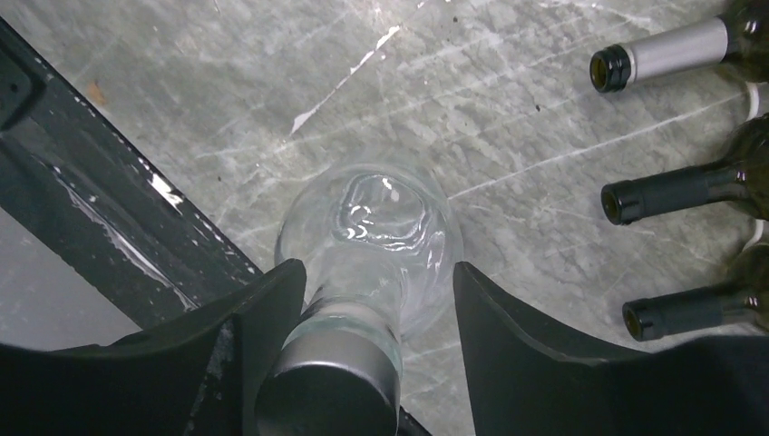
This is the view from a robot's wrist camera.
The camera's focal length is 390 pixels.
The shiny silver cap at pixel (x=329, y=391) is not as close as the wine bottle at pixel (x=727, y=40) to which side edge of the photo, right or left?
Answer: right
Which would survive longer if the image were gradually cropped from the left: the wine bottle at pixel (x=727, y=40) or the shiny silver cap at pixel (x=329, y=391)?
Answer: the wine bottle
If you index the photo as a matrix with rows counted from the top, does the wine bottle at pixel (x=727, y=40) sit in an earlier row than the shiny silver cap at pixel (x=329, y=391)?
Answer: yes
